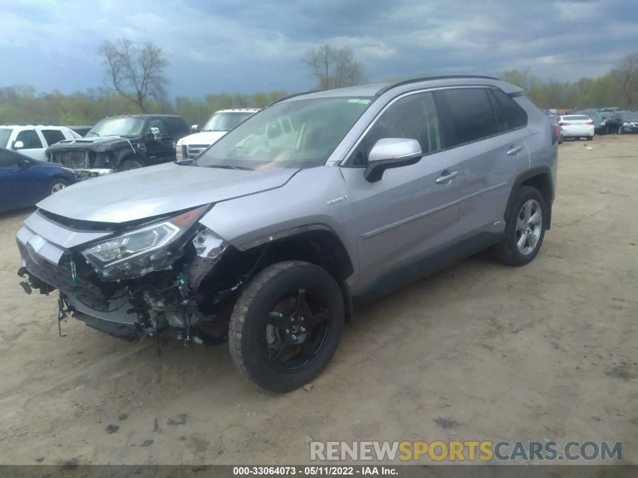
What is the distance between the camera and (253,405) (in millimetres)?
3018

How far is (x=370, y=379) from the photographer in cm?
323

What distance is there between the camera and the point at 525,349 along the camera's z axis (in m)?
3.52

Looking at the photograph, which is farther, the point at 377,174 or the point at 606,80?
the point at 606,80

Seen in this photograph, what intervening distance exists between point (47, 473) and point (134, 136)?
10794 millimetres

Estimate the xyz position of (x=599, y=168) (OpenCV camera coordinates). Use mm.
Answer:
(7384, -1851, 12930)

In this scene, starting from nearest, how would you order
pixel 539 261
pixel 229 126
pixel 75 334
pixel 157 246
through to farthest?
1. pixel 157 246
2. pixel 75 334
3. pixel 539 261
4. pixel 229 126

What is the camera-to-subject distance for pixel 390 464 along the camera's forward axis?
8.26 feet

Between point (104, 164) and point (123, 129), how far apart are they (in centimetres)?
183

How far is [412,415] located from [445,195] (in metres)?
1.76

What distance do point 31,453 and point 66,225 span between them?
127 cm

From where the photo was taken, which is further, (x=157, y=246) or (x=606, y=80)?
(x=606, y=80)

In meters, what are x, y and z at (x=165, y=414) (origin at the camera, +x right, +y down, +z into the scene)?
(-0.93, 1.07, 2.98)

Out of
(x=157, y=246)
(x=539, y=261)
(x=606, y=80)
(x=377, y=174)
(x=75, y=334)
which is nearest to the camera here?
(x=157, y=246)

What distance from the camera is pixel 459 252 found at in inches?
166

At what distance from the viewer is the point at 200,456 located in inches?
103

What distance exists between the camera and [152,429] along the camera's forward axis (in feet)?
9.36

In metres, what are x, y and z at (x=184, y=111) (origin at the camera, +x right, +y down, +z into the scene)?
(-11.82, -11.26, 43.25)

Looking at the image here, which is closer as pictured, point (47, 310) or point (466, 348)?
point (466, 348)

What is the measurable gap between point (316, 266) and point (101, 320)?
4.43ft

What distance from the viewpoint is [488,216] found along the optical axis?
4.39 meters

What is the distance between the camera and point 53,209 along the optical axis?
308 cm

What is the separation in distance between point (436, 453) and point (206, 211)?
1.78 metres
